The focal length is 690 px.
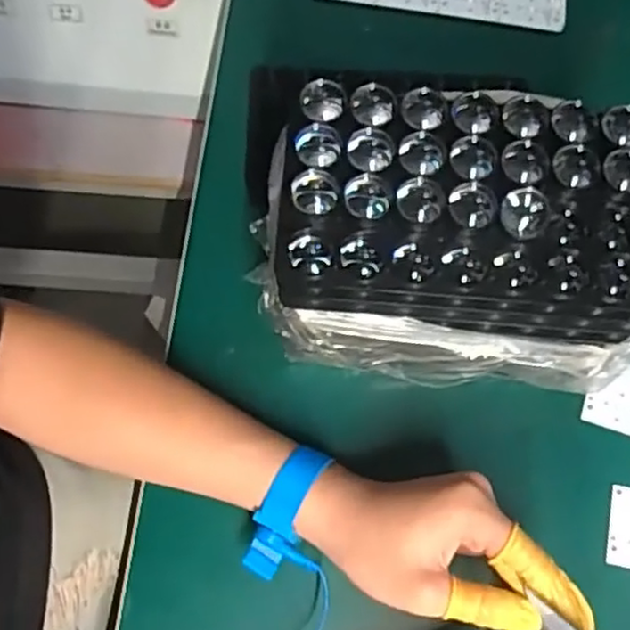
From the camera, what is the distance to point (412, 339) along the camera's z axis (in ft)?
1.180

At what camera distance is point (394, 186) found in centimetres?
31.2

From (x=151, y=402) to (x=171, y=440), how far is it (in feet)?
0.079

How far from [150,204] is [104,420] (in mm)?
899

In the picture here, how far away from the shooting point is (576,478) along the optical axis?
422 mm

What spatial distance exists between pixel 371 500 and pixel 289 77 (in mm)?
306

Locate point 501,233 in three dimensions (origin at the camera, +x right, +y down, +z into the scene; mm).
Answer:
(84, -37, 311)

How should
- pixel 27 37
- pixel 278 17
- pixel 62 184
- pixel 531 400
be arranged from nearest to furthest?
pixel 531 400 → pixel 278 17 → pixel 27 37 → pixel 62 184

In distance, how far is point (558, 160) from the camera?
315 millimetres

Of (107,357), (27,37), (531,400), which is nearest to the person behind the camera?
(107,357)

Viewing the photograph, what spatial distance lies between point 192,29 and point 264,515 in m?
0.459

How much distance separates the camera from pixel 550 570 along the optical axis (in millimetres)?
309

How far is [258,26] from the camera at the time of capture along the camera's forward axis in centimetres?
50.9

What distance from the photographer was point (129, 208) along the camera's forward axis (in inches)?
48.09

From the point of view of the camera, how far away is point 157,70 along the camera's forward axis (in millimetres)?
652

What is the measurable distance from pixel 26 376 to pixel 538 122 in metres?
0.291

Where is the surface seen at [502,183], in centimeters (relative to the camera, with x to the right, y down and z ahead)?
(8.5, -6.0, 31.3)

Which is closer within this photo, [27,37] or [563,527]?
[563,527]

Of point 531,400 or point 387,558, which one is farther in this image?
point 531,400

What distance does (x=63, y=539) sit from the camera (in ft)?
1.545

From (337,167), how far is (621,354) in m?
0.180

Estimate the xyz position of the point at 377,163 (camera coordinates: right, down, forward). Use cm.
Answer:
(2.8, -6.8, 31.5)
